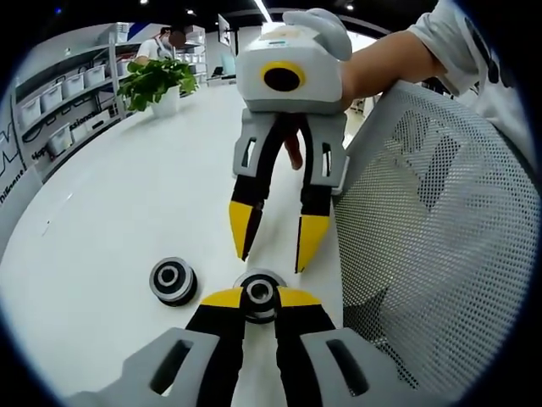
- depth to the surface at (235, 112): 21.4 inches.
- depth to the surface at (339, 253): 6.5 inches.
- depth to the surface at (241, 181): 5.6 inches.
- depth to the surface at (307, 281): 5.7 inches.
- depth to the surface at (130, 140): 17.5 inches.
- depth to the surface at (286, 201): 8.7 inches.
